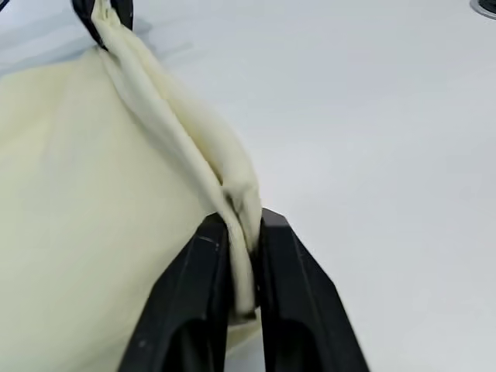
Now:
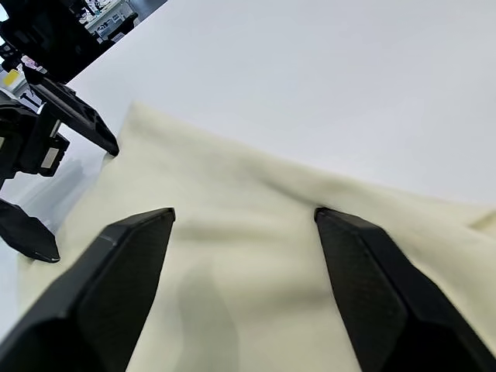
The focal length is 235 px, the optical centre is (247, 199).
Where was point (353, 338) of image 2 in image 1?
on the gripper
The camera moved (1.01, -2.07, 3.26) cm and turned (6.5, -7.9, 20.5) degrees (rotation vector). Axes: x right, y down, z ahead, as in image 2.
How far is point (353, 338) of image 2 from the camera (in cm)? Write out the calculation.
In image 1: it moves with the camera, so can't triangulate
Estimated depth ≈ 7.0 cm
